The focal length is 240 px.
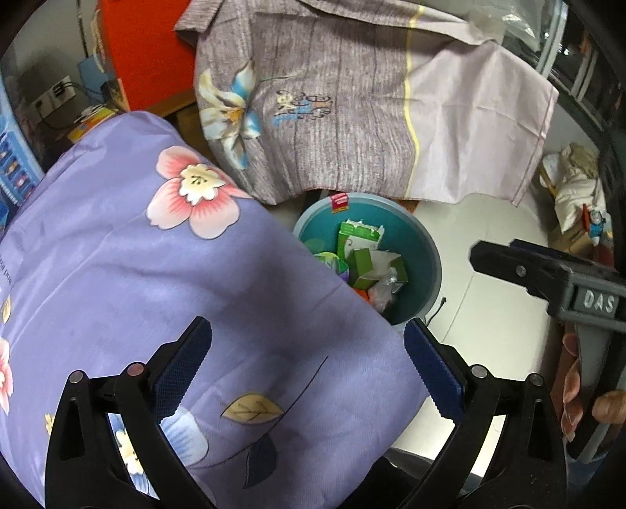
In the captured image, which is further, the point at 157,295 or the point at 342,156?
the point at 342,156

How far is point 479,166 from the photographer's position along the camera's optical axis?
44.5cm

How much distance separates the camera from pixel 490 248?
10.5 centimetres

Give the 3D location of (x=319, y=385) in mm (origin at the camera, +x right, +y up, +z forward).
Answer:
(12, -113, 185)

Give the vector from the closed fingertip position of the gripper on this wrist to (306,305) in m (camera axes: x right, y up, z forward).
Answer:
(0.001, -0.013, 0.087)

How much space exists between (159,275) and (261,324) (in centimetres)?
12.4

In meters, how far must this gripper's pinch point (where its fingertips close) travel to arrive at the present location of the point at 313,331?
0.082

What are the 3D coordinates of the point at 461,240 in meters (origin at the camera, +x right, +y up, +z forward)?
(0.704, 0.062, 0.916)

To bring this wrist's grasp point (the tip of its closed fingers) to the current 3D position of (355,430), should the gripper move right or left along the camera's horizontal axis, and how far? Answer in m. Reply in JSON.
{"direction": "right", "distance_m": 0.044}

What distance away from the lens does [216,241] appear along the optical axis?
0.798 feet

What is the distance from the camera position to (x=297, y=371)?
0.189 m

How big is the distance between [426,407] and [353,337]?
2.243 feet

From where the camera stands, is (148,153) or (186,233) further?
(148,153)

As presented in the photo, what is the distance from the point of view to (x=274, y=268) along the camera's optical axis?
23.4 cm

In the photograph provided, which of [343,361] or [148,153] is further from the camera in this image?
[148,153]

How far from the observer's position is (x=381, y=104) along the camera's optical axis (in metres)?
0.425

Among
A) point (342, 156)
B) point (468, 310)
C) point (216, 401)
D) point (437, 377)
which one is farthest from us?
point (468, 310)

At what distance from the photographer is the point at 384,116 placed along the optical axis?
1.383 feet

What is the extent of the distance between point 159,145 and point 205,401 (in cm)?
33.6

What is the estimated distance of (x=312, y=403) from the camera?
0.178m

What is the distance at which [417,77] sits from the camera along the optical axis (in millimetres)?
379

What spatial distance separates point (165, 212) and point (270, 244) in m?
0.141

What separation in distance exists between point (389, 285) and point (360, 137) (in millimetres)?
266

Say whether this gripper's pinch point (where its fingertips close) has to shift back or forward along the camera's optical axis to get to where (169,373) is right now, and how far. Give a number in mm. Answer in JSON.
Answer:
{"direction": "back", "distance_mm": 63}

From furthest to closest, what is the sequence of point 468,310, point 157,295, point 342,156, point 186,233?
point 468,310, point 342,156, point 186,233, point 157,295

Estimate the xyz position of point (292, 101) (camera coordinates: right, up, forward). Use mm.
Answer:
(-27, 327, 440)

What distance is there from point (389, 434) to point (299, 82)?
619 millimetres
